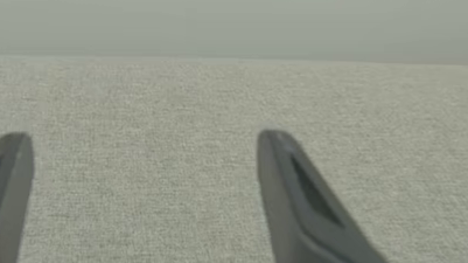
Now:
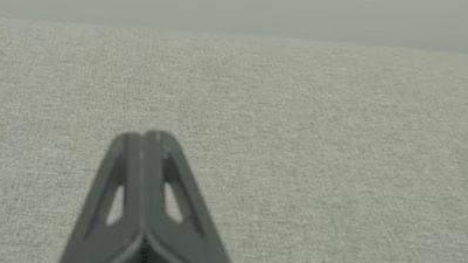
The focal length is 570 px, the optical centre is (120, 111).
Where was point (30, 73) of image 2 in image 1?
out of view
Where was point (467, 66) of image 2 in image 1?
[425, 78]
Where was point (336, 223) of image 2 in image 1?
hidden
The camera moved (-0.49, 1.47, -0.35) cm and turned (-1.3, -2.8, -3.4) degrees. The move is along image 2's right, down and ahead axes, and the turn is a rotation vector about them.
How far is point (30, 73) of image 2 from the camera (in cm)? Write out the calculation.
Same point in image 1: out of view, so can't triangulate
Depth by eye ≈ 38.6 cm
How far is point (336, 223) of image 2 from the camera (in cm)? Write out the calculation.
Same point in image 1: hidden, so can't triangulate
Depth by eye ≈ 28.3 cm
